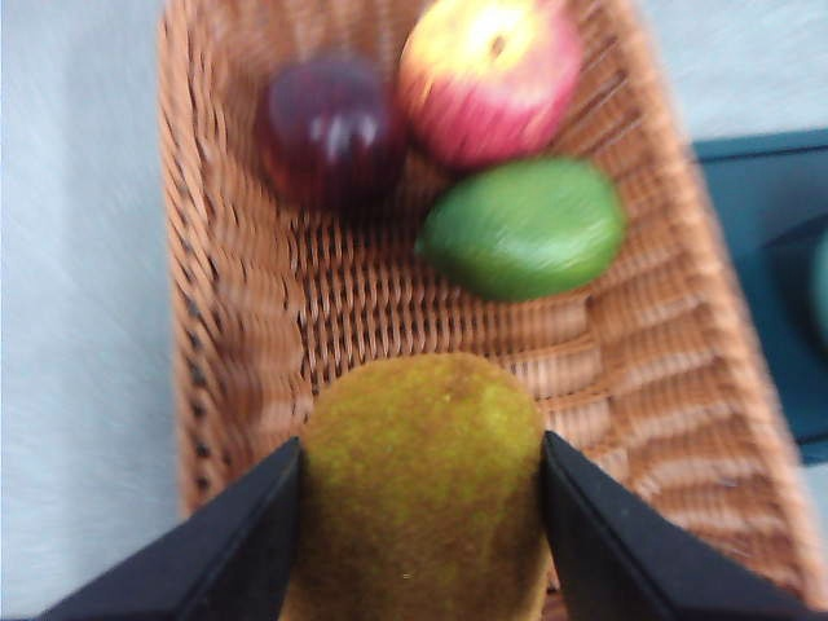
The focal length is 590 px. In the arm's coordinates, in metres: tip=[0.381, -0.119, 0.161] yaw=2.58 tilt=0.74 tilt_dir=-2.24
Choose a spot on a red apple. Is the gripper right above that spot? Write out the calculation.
Red apple: pixel (492, 78)
Spot straight below the gripper: (428, 452)
Gap right in the picture ≈ 0.028 m
Gap up in the picture ≈ 0.141 m
Picture right, in the arm's axes = (cos(yaw), sin(yaw)) = (cos(2.58), sin(2.58)) = (-0.846, 0.533)
Picture up, in the arm's axes = (-sin(yaw), cos(yaw)) = (-0.533, -0.846)
Move = gap right * picture right + gap up * picture up = 0.028 * (-0.846, 0.533) + 0.141 * (-0.533, -0.846) = (-0.099, -0.104) m
New position = tip + move = (0.381, -0.119) + (-0.099, -0.104) = (0.282, -0.223) m
Distance to move = sqrt((-0.099)^2 + (-0.104)^2) = 0.144 m
Lined up (within 0.02 m)? 0.144 >= 0.02, so no
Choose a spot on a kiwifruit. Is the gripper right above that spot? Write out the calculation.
Kiwifruit: pixel (421, 485)
Spot straight below the gripper: (428, 452)
Gap right in the picture ≈ -0.003 m
Gap up in the picture ≈ -0.009 m
Picture right, in the arm's axes = (cos(yaw), sin(yaw)) = (cos(2.58), sin(2.58)) = (-0.846, 0.533)
Picture up, in the arm's axes = (-sin(yaw), cos(yaw)) = (-0.533, -0.846)
Move = gap right * picture right + gap up * picture up = -0.003 * (-0.846, 0.533) + (-0.009) * (-0.533, -0.846) = (0.007, 0.006) m
New position = tip + move = (0.381, -0.119) + (0.007, 0.006) = (0.388, -0.113) m
Distance to move = sqrt(0.007^2 + 0.006^2) = 0.009 m
Lined up (within 0.02 m)? 0.009 < 0.02, so yes
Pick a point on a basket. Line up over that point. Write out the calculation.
Basket: pixel (647, 375)
Spot straight below the gripper: (428, 452)
Gap right in the picture ≈ 0.098 m
Gap up in the picture ≈ 0.044 m
Picture right, in the arm's axes = (cos(yaw), sin(yaw)) = (cos(2.58), sin(2.58)) = (-0.846, 0.533)
Picture up, in the arm's axes = (-sin(yaw), cos(yaw)) = (-0.533, -0.846)
Move = gap right * picture right + gap up * picture up = 0.098 * (-0.846, 0.533) + 0.044 * (-0.533, -0.846) = (-0.106, 0.015) m
New position = tip + move = (0.381, -0.119) + (-0.106, 0.015) = (0.275, -0.104) m
Distance to move = sqrt((-0.106)^2 + 0.015^2) = 0.107 m
Lined up already (within 0.02 m)? 0.107 >= 0.02, so no
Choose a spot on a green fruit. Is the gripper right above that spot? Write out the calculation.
Green fruit: pixel (524, 229)
Spot straight below the gripper: (428, 452)
Gap right in the picture ≈ 0.043 m
Gap up in the picture ≈ 0.090 m
Picture right, in the arm's axes = (cos(yaw), sin(yaw)) = (cos(2.58), sin(2.58)) = (-0.846, 0.533)
Picture up, in the arm's axes = (-sin(yaw), cos(yaw)) = (-0.533, -0.846)
Move = gap right * picture right + gap up * picture up = 0.043 * (-0.846, 0.533) + 0.090 * (-0.533, -0.846) = (-0.084, -0.053) m
New position = tip + move = (0.381, -0.119) + (-0.084, -0.053) = (0.297, -0.172) m
Distance to move = sqrt((-0.084)^2 + (-0.053)^2) = 0.099 m
Lined up (within 0.02 m)? 0.099 >= 0.02, so no
